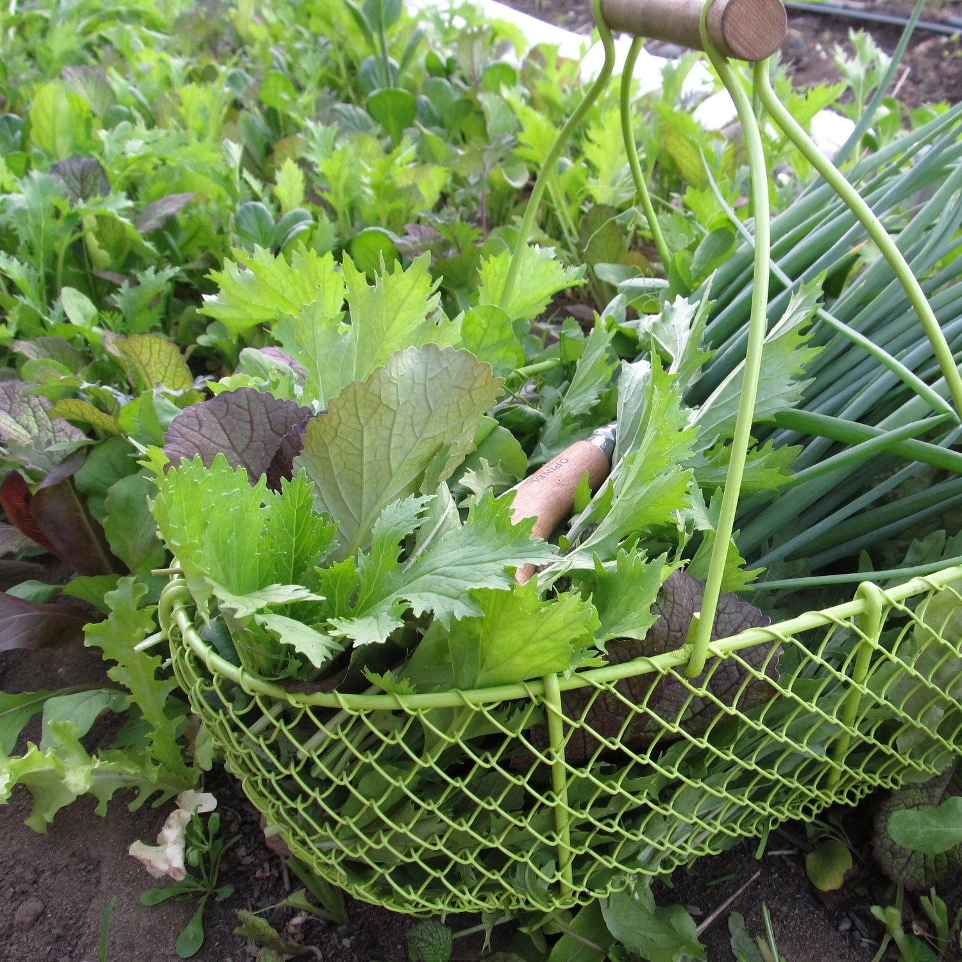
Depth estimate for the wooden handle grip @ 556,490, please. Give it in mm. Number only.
599
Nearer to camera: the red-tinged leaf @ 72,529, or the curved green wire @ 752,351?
curved green wire
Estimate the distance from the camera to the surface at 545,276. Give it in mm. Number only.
700
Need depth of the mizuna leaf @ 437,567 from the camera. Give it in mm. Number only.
540
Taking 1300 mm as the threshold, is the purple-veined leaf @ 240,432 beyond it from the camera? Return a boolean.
false
